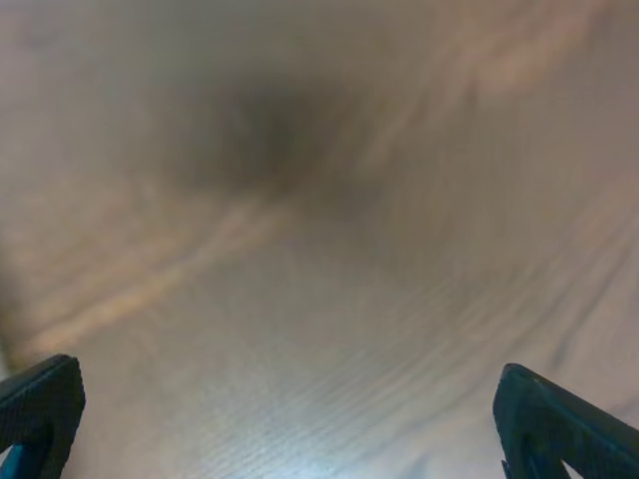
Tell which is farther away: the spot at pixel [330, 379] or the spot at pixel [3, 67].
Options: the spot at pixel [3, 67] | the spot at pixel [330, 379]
the spot at pixel [3, 67]

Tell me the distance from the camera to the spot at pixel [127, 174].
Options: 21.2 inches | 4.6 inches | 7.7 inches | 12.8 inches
12.8 inches

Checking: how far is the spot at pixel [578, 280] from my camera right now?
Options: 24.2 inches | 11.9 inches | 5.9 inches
11.9 inches

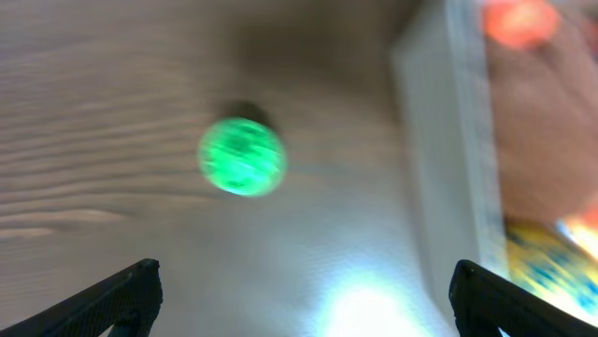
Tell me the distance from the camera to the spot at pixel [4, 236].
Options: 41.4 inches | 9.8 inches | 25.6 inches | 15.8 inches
9.8 inches

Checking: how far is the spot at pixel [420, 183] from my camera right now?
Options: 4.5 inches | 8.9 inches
8.9 inches

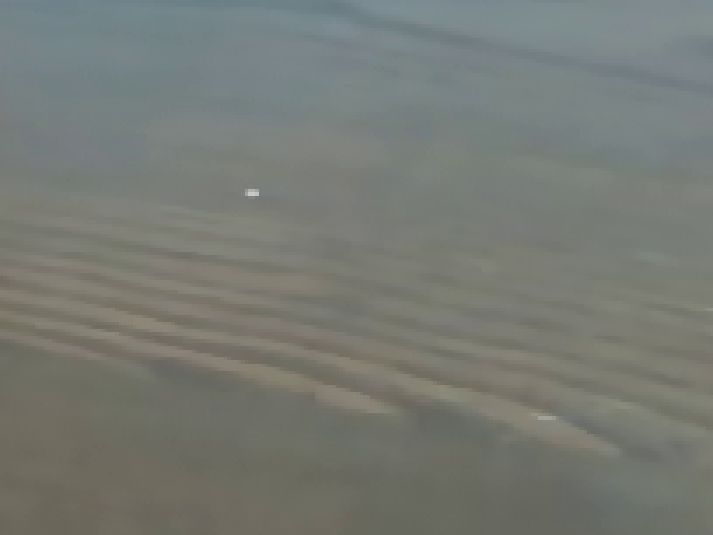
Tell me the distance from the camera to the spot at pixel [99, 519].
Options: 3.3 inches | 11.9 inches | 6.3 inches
11.9 inches

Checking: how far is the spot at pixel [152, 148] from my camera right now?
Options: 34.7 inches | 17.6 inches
17.6 inches

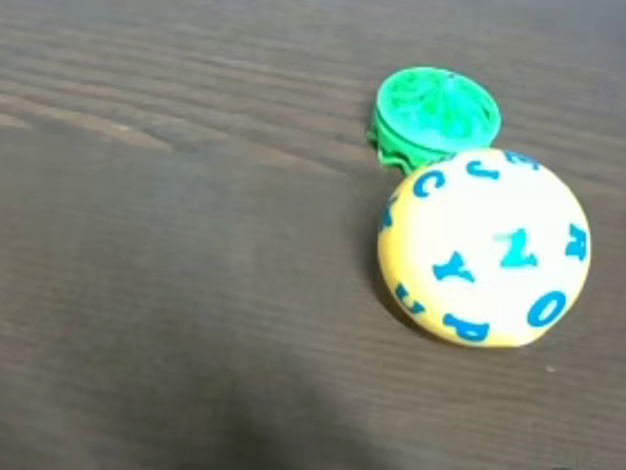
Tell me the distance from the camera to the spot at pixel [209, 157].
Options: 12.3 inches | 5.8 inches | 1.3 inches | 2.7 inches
12.3 inches

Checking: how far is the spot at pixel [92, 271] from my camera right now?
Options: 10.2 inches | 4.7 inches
10.2 inches

